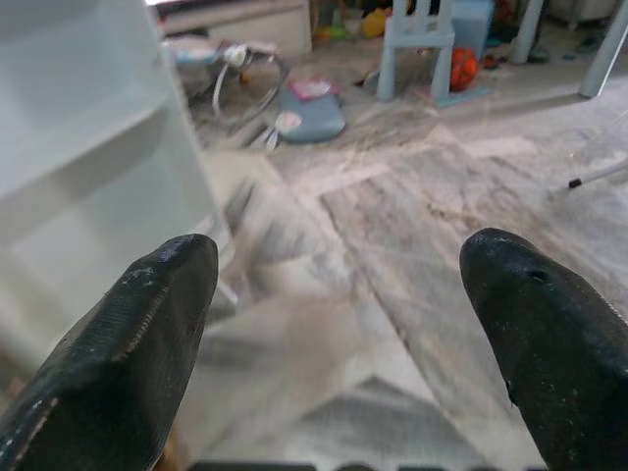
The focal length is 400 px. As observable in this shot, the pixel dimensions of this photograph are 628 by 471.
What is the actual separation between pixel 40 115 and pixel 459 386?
0.910m

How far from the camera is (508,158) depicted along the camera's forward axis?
1.467m

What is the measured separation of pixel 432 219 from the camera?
4.121 feet

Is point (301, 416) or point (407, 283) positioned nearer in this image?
point (301, 416)

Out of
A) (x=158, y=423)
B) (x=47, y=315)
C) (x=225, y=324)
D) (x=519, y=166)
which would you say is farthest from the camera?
(x=519, y=166)

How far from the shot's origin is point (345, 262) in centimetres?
115.5

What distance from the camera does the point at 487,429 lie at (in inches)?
32.28

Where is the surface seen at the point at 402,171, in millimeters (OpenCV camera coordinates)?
(312, -230, 1444)

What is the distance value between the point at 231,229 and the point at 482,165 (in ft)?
3.014

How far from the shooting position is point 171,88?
1.887ft

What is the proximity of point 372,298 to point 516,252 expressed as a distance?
1.001 m

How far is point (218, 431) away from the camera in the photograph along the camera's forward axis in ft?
2.866

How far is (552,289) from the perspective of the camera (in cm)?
6.9

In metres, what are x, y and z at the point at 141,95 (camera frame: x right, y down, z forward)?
(-0.256, -0.205, 0.587)

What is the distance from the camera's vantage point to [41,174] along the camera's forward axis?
50.5 centimetres

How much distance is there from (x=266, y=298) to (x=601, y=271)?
909 millimetres

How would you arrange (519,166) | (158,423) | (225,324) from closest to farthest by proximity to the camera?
(158,423)
(225,324)
(519,166)

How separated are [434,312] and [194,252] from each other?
1004 mm

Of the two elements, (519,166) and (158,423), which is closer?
(158,423)

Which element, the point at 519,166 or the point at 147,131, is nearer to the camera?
the point at 147,131

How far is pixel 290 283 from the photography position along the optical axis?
1120mm

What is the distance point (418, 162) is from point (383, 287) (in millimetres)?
604

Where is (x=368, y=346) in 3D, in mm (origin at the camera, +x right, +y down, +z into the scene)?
(126, 271, 970)
